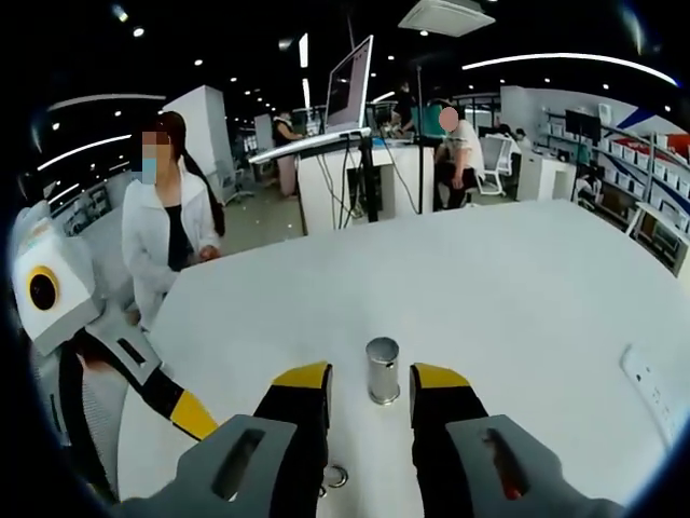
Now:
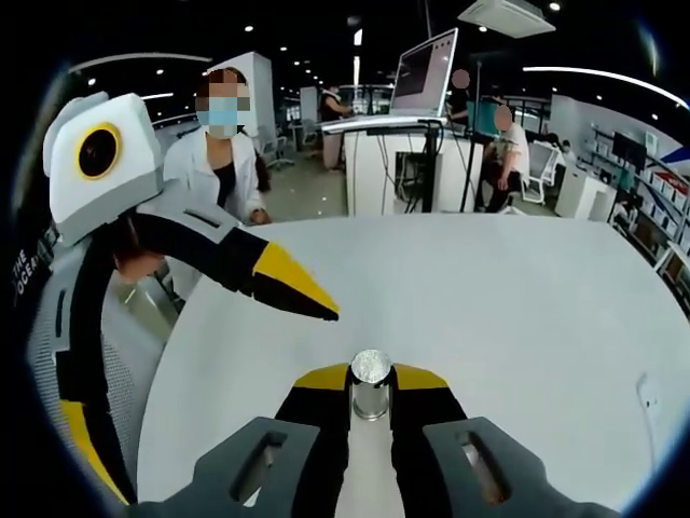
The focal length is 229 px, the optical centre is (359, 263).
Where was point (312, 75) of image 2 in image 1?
[264, 102]
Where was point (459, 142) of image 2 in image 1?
[408, 149]
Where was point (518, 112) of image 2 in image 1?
[468, 110]
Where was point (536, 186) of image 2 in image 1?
[492, 178]
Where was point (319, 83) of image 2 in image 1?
[272, 110]
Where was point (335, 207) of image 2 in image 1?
[298, 230]
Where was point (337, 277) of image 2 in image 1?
[264, 300]
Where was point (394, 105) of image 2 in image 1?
[328, 123]
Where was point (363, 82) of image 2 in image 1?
[314, 104]
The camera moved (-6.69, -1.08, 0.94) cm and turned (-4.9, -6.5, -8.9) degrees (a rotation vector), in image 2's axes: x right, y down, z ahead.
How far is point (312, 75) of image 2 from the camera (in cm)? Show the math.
In image 1: (264, 102)
Lens distortion: too large to triangulate
Estimated depth ≈ 369.5 cm
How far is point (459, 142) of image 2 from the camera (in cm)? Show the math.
In image 1: (408, 149)
Lens distortion: too large to triangulate
Estimated depth ≈ 156.0 cm
